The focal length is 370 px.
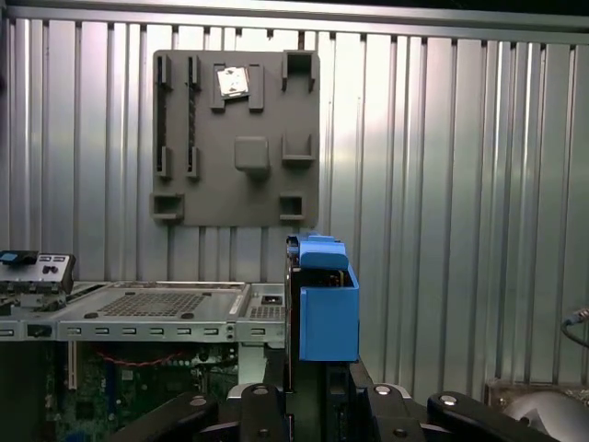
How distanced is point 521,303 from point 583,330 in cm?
9.8

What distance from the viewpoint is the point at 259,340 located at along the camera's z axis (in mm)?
299

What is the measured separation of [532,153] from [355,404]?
49.5 cm

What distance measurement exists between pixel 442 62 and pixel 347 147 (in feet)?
0.554

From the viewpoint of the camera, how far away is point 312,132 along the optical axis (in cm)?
46.4

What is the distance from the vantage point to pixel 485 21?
46.9 centimetres

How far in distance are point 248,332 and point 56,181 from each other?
1.119 feet

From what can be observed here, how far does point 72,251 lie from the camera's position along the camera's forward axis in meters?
0.463

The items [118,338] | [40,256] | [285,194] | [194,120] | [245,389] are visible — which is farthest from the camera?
[194,120]

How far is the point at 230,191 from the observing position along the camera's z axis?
1.507 ft

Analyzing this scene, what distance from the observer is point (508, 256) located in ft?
1.584

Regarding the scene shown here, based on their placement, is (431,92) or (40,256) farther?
(431,92)

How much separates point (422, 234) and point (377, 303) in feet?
0.355

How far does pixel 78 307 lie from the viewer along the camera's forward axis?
1.099 ft

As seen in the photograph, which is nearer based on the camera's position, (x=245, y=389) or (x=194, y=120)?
(x=245, y=389)

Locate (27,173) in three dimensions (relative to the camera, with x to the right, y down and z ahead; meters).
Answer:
(-0.338, -0.066, 0.456)

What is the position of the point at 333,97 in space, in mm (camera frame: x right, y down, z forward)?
(51, -166, 469)

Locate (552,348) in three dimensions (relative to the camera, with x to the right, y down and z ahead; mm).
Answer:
(351, 167, 489)

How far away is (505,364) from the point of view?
0.487 meters

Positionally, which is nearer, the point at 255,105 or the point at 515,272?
the point at 255,105

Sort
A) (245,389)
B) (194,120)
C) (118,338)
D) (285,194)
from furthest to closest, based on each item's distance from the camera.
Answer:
(194,120) > (285,194) > (118,338) > (245,389)

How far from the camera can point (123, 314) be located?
315mm

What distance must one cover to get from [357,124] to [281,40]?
14.6 cm
